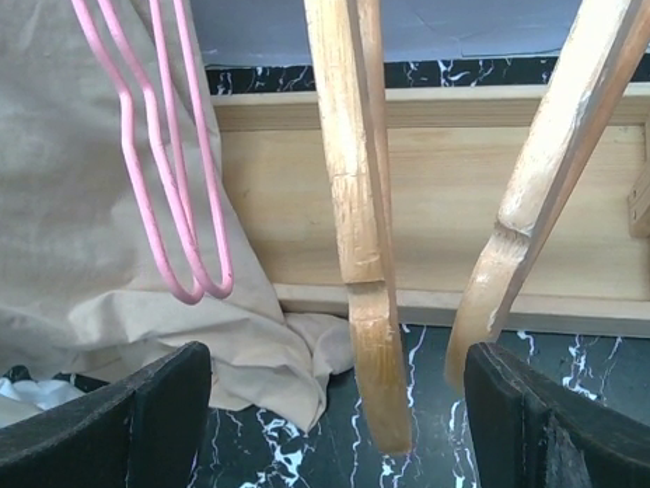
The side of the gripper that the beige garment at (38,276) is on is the left.
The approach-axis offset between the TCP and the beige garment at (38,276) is 185 mm.
